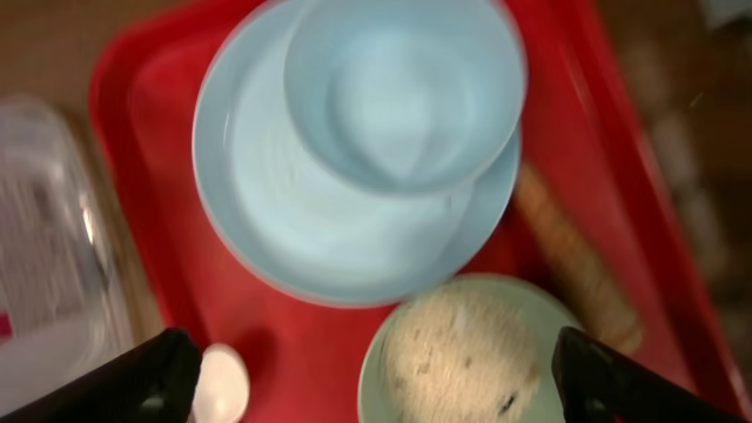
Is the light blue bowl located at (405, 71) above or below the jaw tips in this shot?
The light blue bowl located at (405, 71) appears above the jaw tips in the shot.
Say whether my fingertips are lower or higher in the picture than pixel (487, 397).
The fingertips are higher in the picture.
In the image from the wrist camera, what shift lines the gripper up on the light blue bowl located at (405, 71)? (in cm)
1.8 centimetres to the right and 4.8 centimetres up in the tool frame.
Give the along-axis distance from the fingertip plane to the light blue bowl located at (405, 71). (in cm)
Looks like 17.4 centimetres.
